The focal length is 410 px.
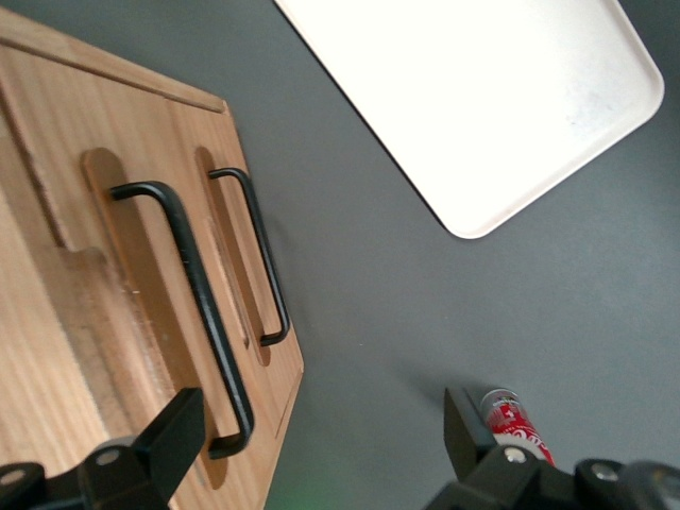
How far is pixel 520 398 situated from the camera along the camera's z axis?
54.0 centimetres

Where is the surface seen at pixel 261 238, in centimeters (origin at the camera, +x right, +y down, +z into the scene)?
(-7.4, -1.5, 36.7)

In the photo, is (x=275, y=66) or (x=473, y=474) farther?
(x=275, y=66)

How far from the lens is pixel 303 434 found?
1.884ft

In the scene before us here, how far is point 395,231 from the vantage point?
19.40 inches

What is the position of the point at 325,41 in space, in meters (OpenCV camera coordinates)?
(-0.021, -0.232, 0.441)

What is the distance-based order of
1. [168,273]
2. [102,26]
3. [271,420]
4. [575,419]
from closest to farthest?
[168,273], [271,420], [102,26], [575,419]

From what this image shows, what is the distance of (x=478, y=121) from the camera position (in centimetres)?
45.5

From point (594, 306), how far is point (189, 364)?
47.6cm

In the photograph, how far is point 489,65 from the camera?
0.439 meters

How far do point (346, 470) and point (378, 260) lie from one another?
31.5cm

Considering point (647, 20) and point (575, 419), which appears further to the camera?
point (575, 419)

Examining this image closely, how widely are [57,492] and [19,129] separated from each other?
14.7 centimetres

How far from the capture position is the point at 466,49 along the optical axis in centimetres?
43.7

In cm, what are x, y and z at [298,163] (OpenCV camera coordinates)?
(-5.5, -10.8, 47.9)

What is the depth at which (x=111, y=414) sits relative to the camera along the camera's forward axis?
0.604 feet

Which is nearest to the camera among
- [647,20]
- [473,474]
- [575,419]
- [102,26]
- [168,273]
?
[473,474]

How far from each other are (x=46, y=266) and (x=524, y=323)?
49.8cm

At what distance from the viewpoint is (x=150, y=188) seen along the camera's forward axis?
0.210m

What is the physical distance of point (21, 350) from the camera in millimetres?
172

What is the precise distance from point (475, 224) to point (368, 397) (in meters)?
0.269

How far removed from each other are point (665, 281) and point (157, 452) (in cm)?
57.9

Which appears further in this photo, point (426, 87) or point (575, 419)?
point (575, 419)
